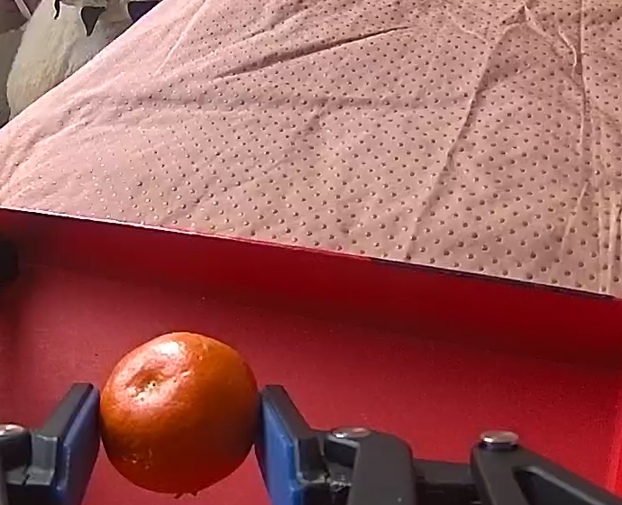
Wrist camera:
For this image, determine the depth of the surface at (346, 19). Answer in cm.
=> Approx. 40.5 cm.
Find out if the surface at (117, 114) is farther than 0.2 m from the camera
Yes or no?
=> Yes.
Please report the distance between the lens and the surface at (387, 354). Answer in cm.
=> Approx. 23.6 cm.
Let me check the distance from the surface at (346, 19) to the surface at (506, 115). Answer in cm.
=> Approx. 13.7 cm.
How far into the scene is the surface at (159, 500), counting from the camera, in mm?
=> Approx. 211 mm.
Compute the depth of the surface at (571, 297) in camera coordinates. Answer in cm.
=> Approx. 20.4 cm.
